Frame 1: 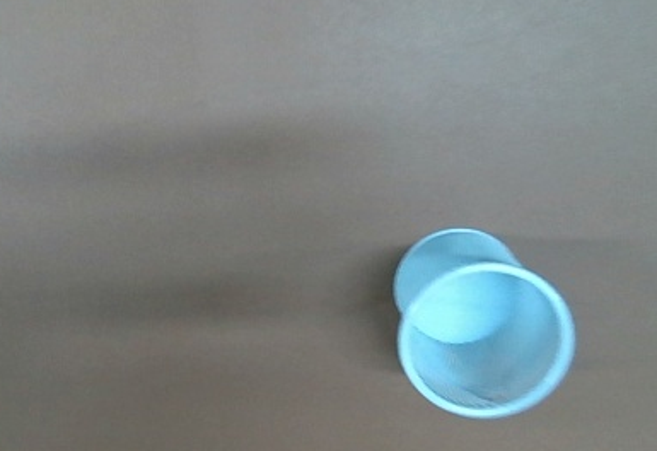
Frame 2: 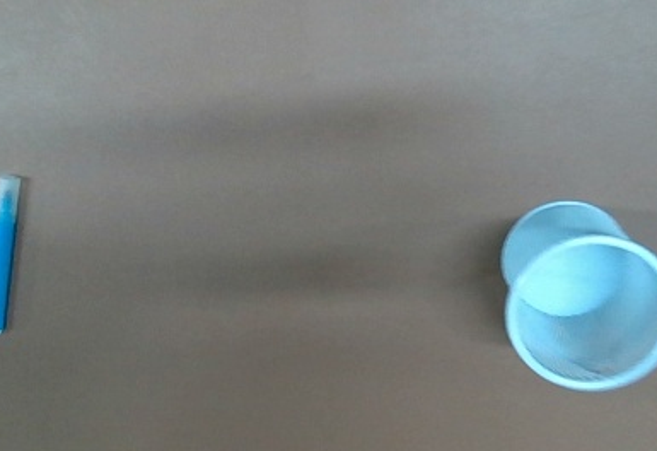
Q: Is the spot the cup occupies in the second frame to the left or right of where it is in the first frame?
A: right
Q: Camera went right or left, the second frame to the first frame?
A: right
